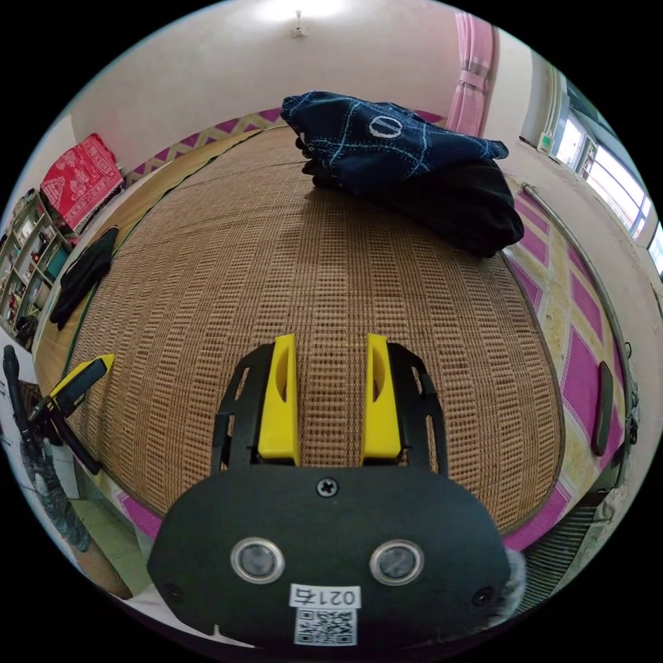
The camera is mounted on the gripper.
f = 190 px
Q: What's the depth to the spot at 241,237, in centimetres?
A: Looks like 29.6cm.
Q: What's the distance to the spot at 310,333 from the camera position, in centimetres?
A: Roughly 21.8cm from the viewpoint.
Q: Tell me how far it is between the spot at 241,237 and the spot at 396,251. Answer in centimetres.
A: About 26.2cm.
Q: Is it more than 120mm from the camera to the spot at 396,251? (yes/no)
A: yes
